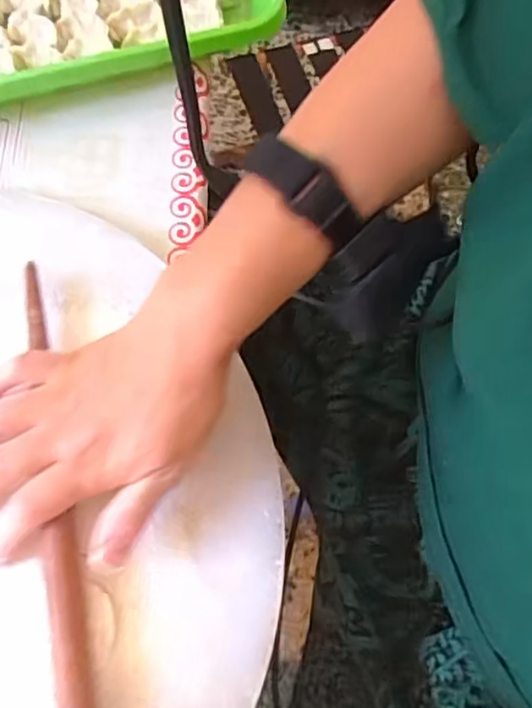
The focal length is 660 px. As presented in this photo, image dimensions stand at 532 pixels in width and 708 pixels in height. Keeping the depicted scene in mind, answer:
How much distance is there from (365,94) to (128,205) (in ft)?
0.674

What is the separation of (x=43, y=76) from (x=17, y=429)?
26.6 cm

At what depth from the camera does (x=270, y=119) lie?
1.139 meters

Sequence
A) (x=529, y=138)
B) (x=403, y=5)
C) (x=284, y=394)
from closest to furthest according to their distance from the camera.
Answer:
(x=529, y=138)
(x=403, y=5)
(x=284, y=394)

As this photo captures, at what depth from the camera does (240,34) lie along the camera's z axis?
49.7 centimetres

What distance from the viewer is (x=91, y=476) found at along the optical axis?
33.4 centimetres

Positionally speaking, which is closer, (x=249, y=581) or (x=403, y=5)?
(x=403, y=5)

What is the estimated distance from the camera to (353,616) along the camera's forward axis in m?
0.463

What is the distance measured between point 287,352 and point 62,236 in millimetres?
200

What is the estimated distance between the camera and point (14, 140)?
18.66 inches

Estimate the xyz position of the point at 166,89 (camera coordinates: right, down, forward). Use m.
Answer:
(-0.078, -0.207, 0.499)

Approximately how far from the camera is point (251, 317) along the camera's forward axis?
32.6 centimetres

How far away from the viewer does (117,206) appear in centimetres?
46.1

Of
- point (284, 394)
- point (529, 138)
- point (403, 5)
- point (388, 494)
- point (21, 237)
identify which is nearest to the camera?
point (529, 138)

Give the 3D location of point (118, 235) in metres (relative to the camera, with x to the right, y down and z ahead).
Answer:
(-0.099, -0.080, 0.432)

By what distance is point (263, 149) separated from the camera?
0.320 meters

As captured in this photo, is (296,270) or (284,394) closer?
(296,270)

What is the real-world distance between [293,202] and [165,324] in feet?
0.287

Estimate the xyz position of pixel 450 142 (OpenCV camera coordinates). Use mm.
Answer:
(91, -106, 330)

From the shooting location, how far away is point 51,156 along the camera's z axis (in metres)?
0.475

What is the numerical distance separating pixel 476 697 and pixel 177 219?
35.4 cm

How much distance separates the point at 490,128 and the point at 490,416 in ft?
0.430

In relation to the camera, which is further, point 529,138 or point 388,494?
point 388,494
